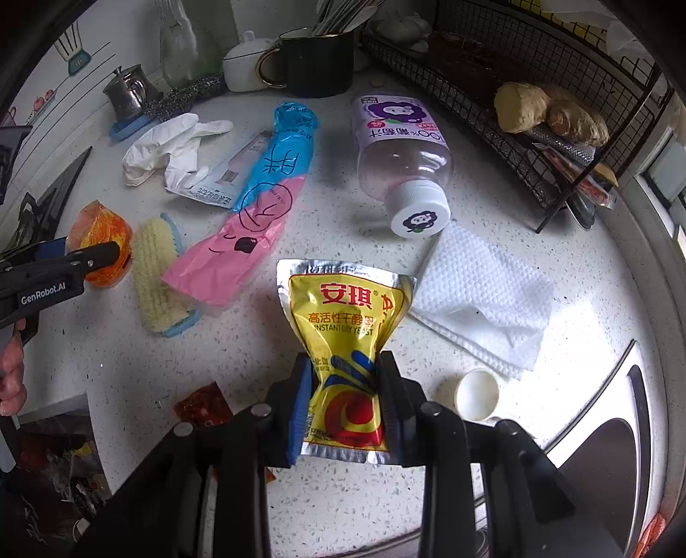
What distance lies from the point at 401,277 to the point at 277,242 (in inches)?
3.56

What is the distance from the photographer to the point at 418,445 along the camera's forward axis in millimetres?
65

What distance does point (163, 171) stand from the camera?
0.698ft

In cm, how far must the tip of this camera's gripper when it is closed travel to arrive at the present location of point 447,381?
6.1

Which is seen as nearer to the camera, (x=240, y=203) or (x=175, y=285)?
(x=175, y=285)

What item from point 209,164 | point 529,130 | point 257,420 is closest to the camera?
point 257,420

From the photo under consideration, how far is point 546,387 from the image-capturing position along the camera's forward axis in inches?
5.14

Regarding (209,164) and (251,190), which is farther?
(209,164)

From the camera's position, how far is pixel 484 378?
127 mm

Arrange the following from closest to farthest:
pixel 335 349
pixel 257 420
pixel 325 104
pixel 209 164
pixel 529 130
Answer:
pixel 257 420 < pixel 335 349 < pixel 529 130 < pixel 209 164 < pixel 325 104

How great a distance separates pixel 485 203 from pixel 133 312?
0.30 metres

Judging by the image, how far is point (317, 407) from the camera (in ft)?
0.33

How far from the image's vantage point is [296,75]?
22.4 cm

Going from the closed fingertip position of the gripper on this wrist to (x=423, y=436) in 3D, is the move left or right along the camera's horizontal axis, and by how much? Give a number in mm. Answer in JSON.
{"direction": "right", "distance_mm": 23}

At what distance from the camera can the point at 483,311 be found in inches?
5.20

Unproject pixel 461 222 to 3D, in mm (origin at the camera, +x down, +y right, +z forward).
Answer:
(-52, 87, 177)

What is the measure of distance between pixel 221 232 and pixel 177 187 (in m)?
0.10

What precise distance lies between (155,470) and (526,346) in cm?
18.7

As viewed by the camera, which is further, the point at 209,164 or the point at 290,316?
the point at 209,164

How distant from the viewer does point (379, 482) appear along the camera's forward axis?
0.12m

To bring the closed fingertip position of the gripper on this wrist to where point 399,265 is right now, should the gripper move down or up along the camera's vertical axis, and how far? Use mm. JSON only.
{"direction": "up", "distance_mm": 54}

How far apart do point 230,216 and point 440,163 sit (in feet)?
0.48

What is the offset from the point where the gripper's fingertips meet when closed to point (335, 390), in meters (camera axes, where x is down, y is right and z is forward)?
(0.003, -0.005, -0.028)

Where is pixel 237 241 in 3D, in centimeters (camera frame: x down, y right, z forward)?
(-3.2, -6.8, 15.2)

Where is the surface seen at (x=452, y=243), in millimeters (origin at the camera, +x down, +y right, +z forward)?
(-32, 71, 159)

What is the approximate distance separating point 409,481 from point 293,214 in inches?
7.46

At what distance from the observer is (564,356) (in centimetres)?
13.7
